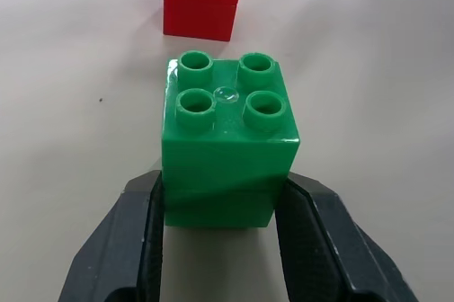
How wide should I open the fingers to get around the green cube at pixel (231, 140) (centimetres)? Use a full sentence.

The green cube at pixel (231, 140) measures 3.0 cm across.

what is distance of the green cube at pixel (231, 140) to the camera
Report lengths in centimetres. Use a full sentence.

From the look of it, the green cube at pixel (231, 140) is 7.9 cm from the camera.

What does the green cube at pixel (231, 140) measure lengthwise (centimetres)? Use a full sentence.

The estimate for the length of the green cube at pixel (231, 140) is 4.6 cm.

